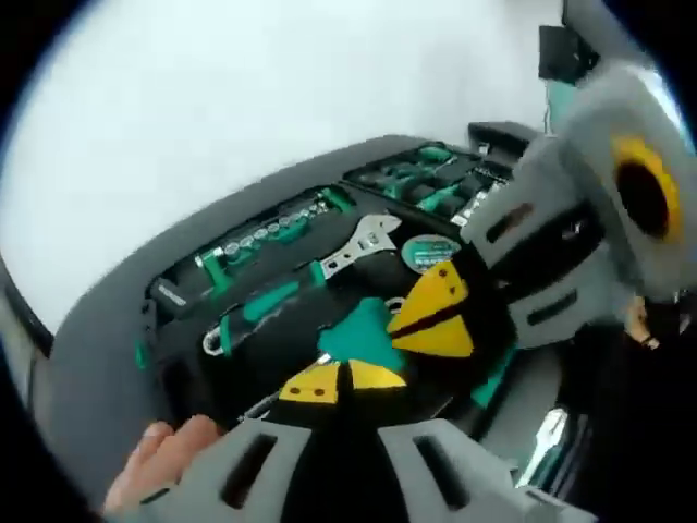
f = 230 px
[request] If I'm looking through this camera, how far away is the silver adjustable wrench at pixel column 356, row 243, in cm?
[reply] The camera is 21 cm from the silver adjustable wrench at pixel column 356, row 243.
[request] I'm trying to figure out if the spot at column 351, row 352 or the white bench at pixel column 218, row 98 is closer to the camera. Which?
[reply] I'd say the spot at column 351, row 352.
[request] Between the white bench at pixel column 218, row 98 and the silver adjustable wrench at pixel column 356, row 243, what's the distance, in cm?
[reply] Roughly 42 cm in a straight line.
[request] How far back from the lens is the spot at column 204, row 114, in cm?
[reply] Maybe 31 cm.
